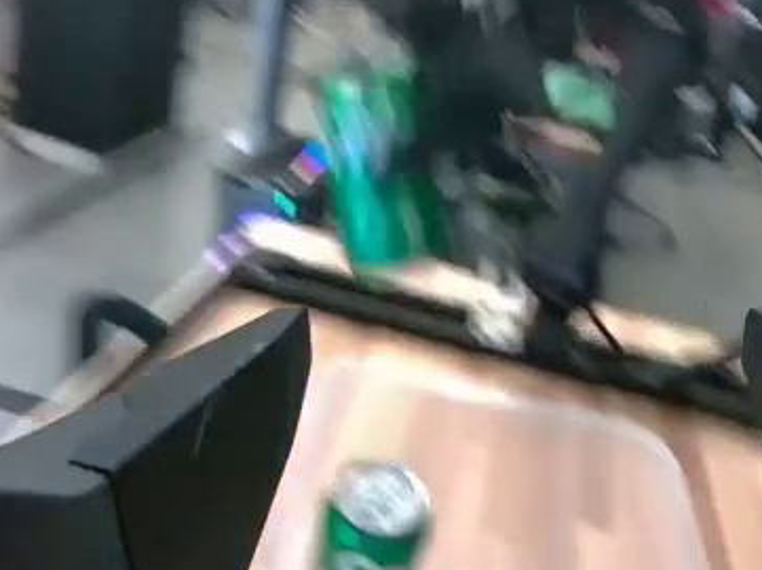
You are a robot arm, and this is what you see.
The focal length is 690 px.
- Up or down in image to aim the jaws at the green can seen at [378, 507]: down
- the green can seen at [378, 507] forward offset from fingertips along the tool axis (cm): 21.5
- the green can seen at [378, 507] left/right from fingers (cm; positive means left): +6.6
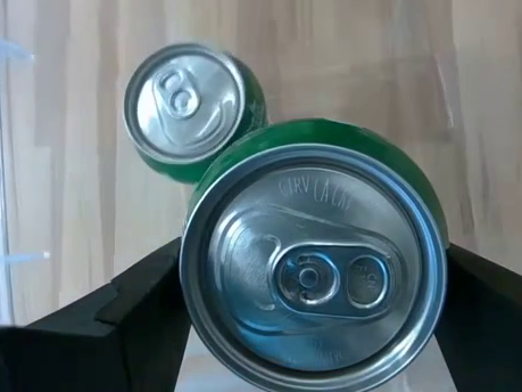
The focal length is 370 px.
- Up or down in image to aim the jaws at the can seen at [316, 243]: up
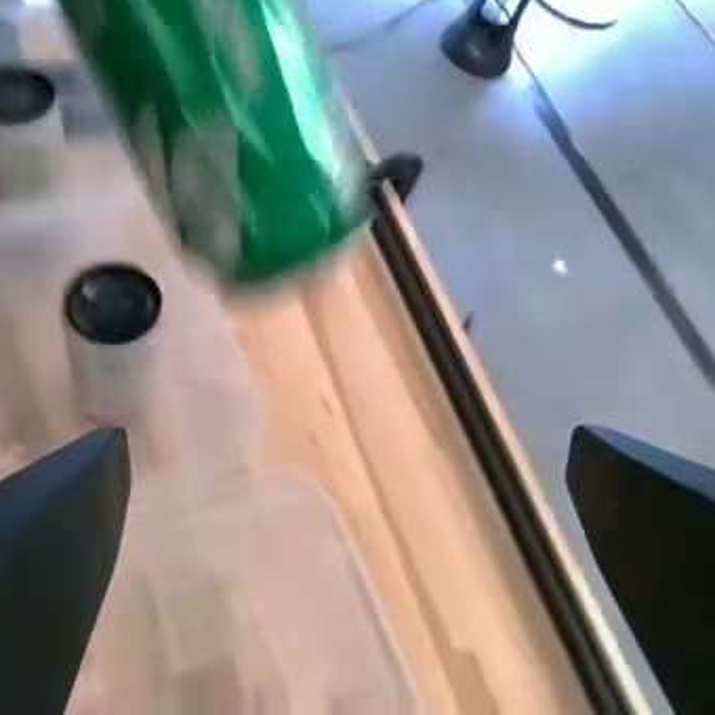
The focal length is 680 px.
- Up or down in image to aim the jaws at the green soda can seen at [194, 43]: up
